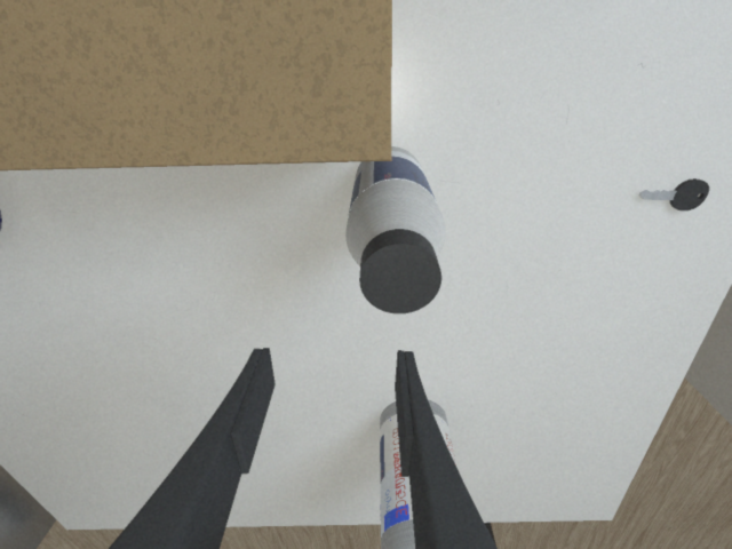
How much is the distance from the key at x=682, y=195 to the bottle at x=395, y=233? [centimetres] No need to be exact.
23
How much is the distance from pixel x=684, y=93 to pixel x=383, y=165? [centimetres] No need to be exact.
18
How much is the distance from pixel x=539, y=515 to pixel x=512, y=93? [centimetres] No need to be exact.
49
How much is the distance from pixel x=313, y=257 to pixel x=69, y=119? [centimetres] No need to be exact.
16
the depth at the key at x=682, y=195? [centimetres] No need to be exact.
24
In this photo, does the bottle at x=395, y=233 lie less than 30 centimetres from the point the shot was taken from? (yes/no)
yes
